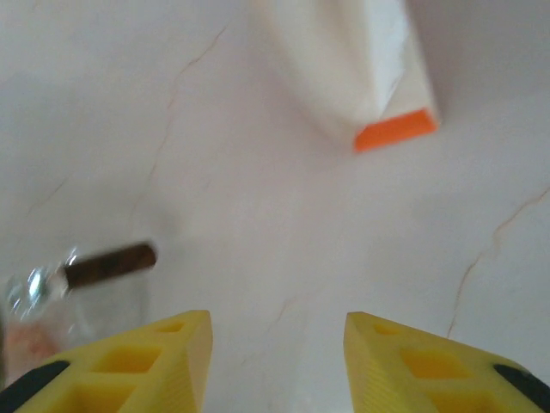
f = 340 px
What depth would a depth sensor at the camera report for the spot at (346, 228) in centimeters? Answer: 22.6 cm
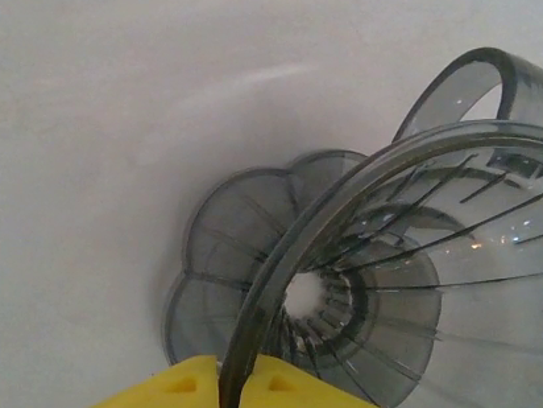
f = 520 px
What depth would a depth sensor at the camera report for the dripper @ (434, 273) in centimeters? Answer: 15.1 cm
